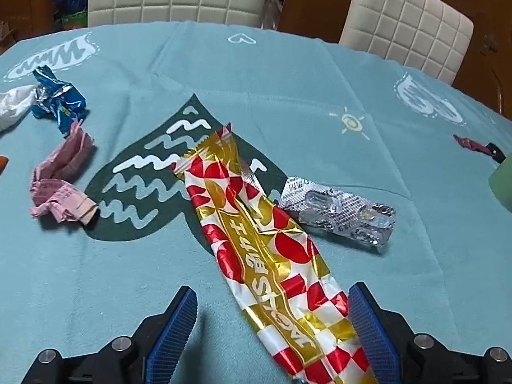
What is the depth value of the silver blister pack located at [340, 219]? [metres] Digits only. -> 0.161
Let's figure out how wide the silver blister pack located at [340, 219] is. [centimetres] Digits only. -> 2.7
